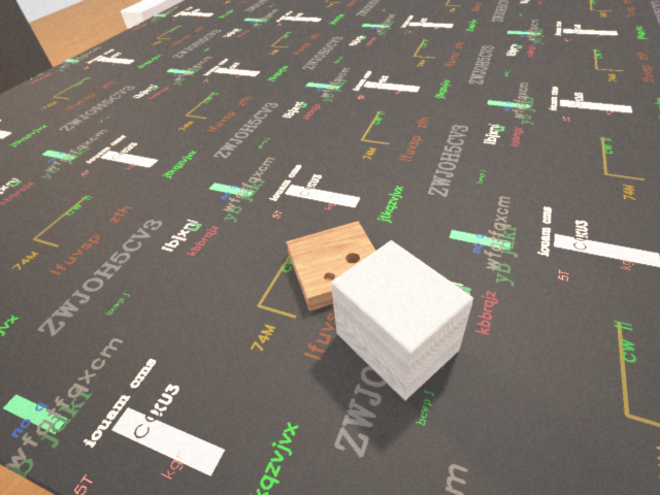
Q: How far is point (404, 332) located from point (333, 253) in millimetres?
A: 124
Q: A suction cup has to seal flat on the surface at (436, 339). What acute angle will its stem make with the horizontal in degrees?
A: 0
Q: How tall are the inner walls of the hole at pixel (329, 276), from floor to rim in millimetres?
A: 5
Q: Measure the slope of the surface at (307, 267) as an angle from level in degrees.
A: 0
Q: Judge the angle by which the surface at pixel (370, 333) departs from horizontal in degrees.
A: 90
